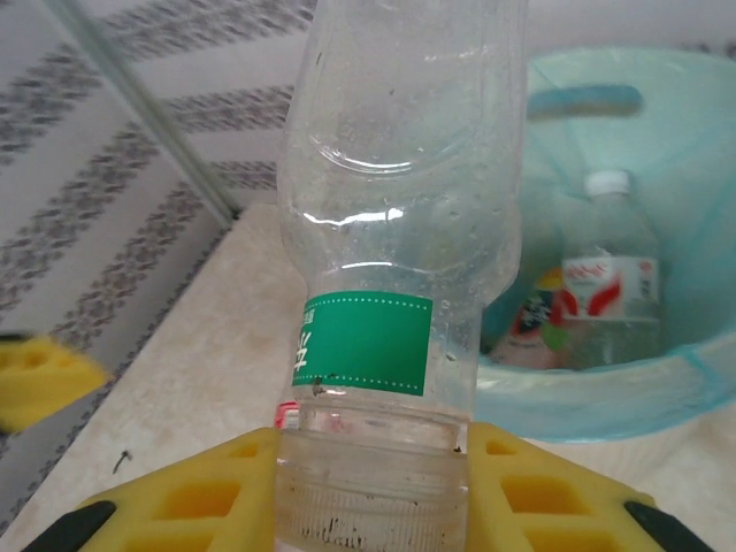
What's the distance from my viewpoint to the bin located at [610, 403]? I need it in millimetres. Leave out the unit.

196

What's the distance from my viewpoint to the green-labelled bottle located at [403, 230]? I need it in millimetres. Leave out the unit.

94

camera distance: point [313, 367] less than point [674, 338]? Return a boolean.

True

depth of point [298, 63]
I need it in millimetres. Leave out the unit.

571

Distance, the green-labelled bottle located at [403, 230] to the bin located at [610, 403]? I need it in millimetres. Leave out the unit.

155

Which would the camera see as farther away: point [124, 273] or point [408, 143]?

point [124, 273]

